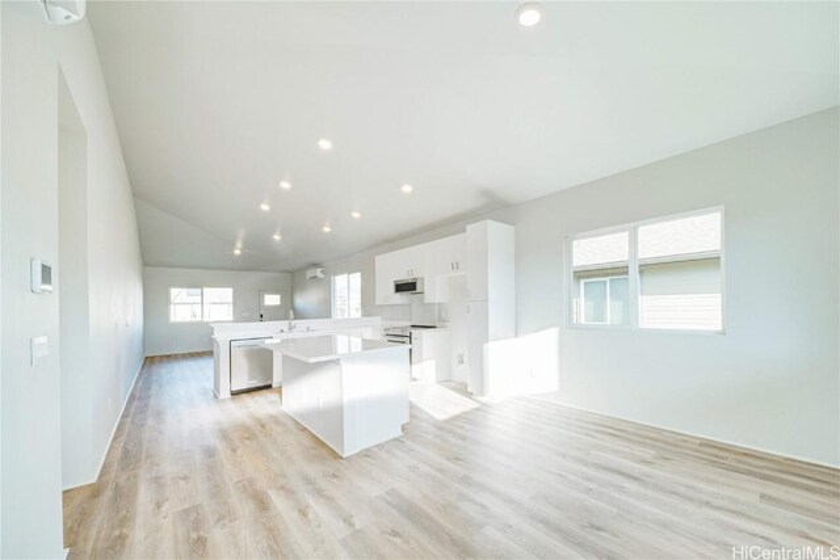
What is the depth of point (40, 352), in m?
1.36
